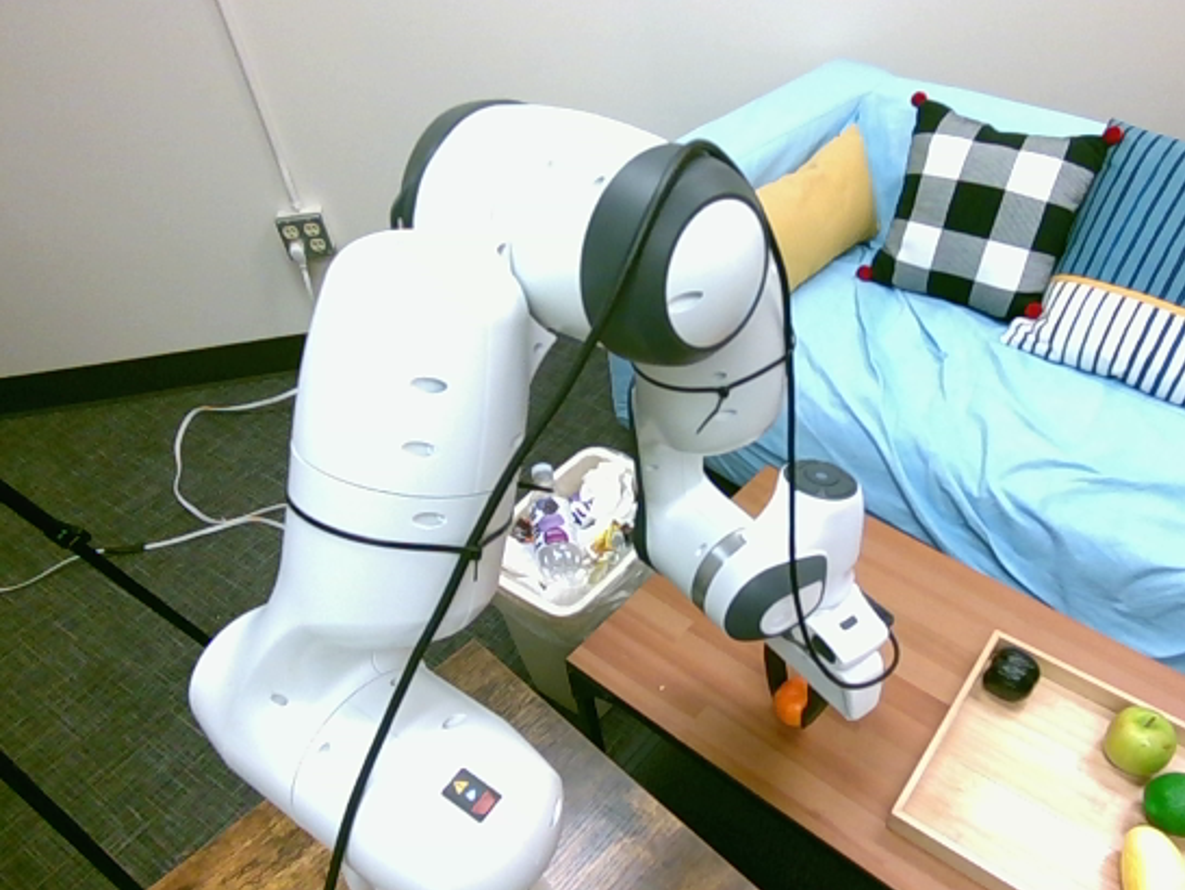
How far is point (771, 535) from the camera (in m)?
0.742
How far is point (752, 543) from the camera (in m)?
0.742
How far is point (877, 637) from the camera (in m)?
0.830
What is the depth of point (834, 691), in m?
0.874
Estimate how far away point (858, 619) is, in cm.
83.4
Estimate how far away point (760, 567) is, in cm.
72.7
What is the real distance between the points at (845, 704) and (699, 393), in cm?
43.4
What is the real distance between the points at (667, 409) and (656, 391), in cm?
1.7
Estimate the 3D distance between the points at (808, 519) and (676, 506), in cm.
11.7
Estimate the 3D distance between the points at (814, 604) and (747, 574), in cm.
7.5
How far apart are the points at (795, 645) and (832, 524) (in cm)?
19.7
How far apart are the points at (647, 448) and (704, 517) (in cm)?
10.6
